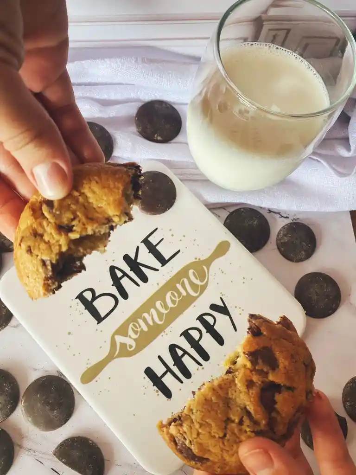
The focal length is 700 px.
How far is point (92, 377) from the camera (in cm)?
36.0
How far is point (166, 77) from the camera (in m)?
0.371
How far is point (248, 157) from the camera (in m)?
0.324
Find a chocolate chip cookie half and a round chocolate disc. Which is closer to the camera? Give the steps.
Chocolate chip cookie half: at (73, 225), depth ≈ 28.2 cm
Round chocolate disc: at (48, 402), depth ≈ 35.8 cm
Compare the depths: 28.2 < 35.8
Closer: chocolate chip cookie half
